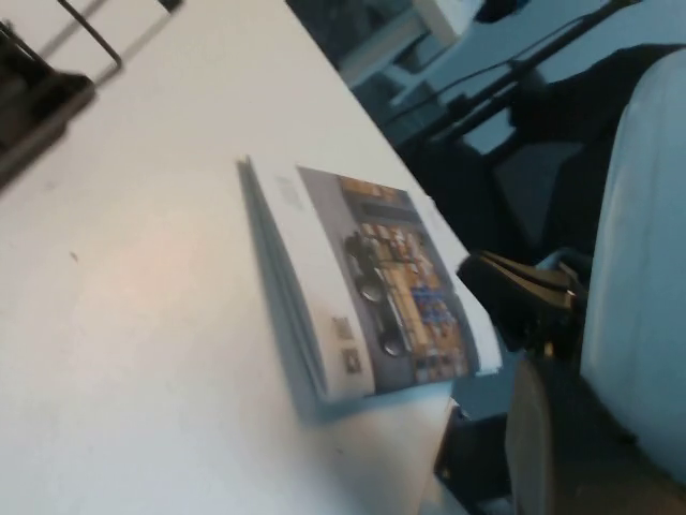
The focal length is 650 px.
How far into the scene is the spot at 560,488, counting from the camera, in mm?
70
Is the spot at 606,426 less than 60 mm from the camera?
no
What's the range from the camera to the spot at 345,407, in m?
0.476
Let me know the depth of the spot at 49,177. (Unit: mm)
376
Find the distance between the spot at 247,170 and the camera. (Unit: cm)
50.8
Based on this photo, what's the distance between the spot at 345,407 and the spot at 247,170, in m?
0.197
